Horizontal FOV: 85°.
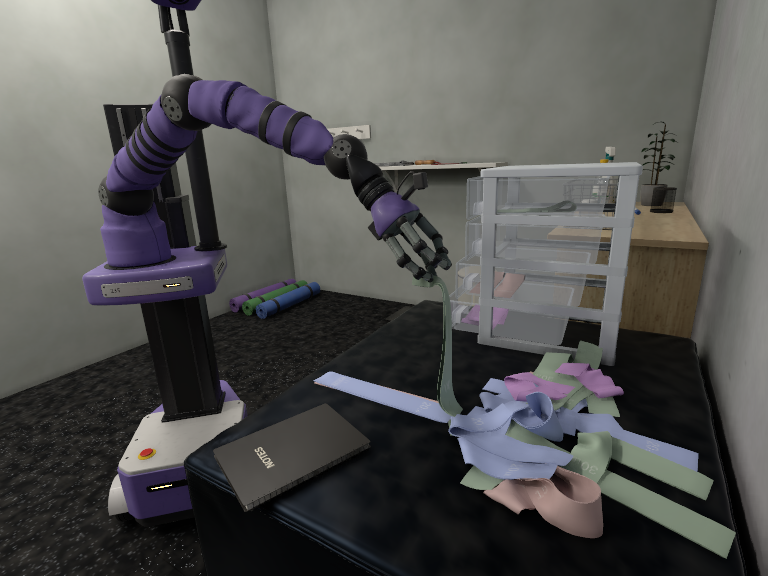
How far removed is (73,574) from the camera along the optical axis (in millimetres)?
1140

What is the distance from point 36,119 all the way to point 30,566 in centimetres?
195.7

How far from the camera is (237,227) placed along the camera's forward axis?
10.276 feet

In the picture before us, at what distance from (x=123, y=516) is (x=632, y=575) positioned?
1.379 m

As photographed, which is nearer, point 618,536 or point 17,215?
point 618,536

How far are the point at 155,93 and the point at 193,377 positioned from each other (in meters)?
1.996

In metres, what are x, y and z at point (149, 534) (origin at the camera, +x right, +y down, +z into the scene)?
(-0.706, 0.742, 1.256)

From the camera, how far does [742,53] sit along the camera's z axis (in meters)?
1.064

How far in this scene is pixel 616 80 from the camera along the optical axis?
84.17 inches

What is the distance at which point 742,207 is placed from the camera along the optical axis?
828 mm

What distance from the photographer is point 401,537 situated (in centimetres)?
52.0

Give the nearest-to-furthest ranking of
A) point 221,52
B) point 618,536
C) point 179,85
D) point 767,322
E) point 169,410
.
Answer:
point 618,536 → point 767,322 → point 179,85 → point 169,410 → point 221,52

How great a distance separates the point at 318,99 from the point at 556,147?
68.84 inches

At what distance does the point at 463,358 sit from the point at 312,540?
1.770 ft

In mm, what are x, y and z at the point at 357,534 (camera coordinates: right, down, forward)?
(-33, 311, 527)

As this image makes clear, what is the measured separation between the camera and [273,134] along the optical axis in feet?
2.368

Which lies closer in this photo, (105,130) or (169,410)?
(169,410)

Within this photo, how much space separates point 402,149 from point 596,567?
2.704 meters

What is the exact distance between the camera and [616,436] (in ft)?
2.240

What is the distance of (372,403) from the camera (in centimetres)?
80.8

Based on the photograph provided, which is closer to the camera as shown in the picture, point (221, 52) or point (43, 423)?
point (43, 423)

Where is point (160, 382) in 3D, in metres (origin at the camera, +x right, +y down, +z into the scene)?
(-0.722, 0.305, 1.348)

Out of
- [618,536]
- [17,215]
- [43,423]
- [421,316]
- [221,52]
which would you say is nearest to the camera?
[618,536]
